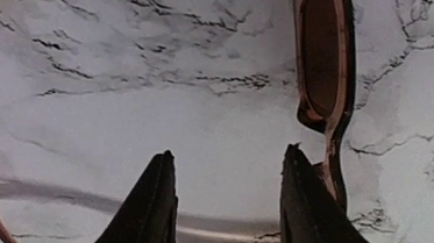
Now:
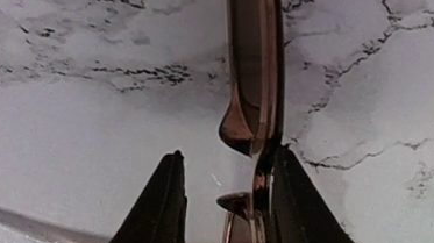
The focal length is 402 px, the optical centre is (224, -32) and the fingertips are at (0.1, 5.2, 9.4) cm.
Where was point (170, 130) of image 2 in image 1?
[254, 124]
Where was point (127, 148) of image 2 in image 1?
[221, 139]
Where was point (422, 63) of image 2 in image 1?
[432, 74]
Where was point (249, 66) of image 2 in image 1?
[315, 73]
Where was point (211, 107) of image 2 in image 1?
[284, 106]
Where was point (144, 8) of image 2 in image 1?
[237, 31]
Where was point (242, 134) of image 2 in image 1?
[317, 118]
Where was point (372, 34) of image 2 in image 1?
[396, 52]
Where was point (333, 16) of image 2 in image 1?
[368, 39]
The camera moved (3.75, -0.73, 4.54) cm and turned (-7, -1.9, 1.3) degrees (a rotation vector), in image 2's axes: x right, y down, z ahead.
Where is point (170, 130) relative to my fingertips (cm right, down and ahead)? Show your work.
Same point in image 1: (254, 124)
Lens distortion: large, but it has little effect on this depth
Without the rotation = (254, 124) rotated by (7, 1.9, -1.3) degrees = (269, 69)
Disparity in x = 269 - 170 = 99 px
Pixels from centre = 269 - 224 = 45 px
Depth = (focal length × move right - pixels from centre × move ahead) / disparity = (402 × 3.75 - 45 × 4.54) / 99 = (1507.5 - 204.3) / 99 = 1303.2 / 99 = 13.2 cm
Right of the camera ≈ -1.9 cm
Down from the camera ≈ 5.7 cm
Offset = (right, down, depth) - fingertips = (-1.9, 5.7, 13.2) - (0.1, 5.2, 9.4) = (-2.0, 0.5, 3.8) cm
Would closing now pinch that exact spot? no
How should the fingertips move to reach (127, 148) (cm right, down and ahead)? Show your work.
Same point in image 1: (221, 139)
Lens distortion: too large to triangulate
Depth ≈ 12.2 cm
Right of the camera ≈ -3.2 cm
Down from the camera ≈ 6.0 cm
Offset = (right, down, depth) - fingertips = (-3.2, 6.0, 12.2) - (0.1, 5.2, 9.4) = (-3.3, 0.8, 2.8) cm
Would closing now pinch that exact spot? no
